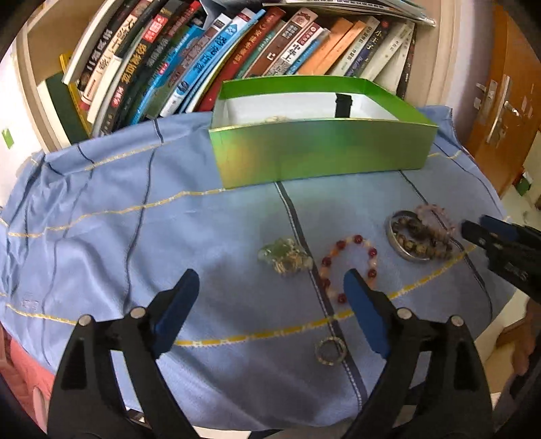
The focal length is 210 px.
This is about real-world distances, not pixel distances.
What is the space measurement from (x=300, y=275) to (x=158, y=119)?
0.339 metres

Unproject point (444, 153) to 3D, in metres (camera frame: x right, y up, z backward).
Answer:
(0.326, 0.116, -0.274)

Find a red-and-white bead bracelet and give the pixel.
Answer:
(350, 263)

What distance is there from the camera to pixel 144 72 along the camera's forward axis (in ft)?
0.744

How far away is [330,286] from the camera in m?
0.152

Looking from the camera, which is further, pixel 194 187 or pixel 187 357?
pixel 194 187

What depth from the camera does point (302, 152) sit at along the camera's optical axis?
199 millimetres

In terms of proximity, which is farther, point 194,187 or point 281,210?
point 194,187

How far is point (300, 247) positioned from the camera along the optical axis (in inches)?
6.94

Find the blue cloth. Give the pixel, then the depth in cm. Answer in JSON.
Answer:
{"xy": [101, 220], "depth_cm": 20.4}

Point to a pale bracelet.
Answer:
[276,119]

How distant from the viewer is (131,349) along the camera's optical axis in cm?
4.7

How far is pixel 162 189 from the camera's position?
234mm

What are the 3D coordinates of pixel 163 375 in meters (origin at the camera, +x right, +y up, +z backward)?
(-0.079, -0.119, -0.104)

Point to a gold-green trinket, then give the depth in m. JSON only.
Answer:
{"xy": [284, 257], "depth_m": 0.159}

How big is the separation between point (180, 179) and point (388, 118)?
34.1 cm

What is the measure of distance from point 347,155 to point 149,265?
228mm

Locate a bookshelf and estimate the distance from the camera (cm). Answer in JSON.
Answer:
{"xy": [203, 51], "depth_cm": 25.3}

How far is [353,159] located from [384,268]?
0.123 meters

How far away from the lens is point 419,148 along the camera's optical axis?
0.208 meters

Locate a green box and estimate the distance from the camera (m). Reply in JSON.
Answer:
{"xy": [321, 152], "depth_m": 0.202}

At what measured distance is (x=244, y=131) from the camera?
173mm

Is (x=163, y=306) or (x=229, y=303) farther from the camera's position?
(x=229, y=303)
